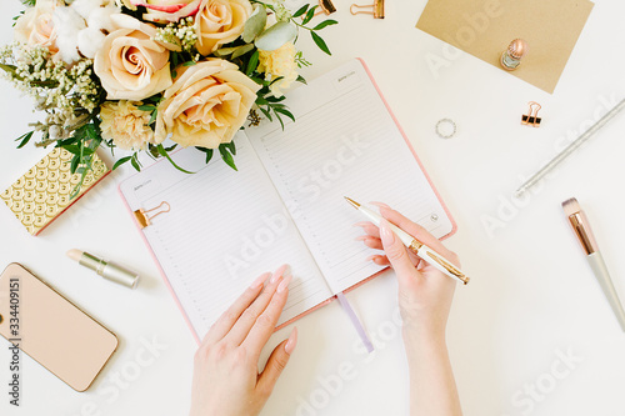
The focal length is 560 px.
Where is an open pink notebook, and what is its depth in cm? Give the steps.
Pixel: (285, 200)
Opposite edges: (158, 262), (405, 140)
Span in pixels = √((405 − 158)² + (262 − 140)²) = 275 px
True span ≈ 28.9 cm
Depth = focal length × true span / span in pixels = 560 × 28.9 / 275 = 58.9 cm
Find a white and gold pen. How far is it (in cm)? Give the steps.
Pixel: (415, 245)
Opposite edges: (345, 196), (468, 281)
Span in pixels = √((468 − 345)² + (281 − 196)²) = 150 px
True span ≈ 14.1 cm
Depth = focal length × true span / span in pixels = 560 × 14.1 / 150 = 52.6 cm
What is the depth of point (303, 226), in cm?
58.5
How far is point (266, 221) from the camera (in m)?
0.584
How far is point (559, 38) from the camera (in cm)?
60.8
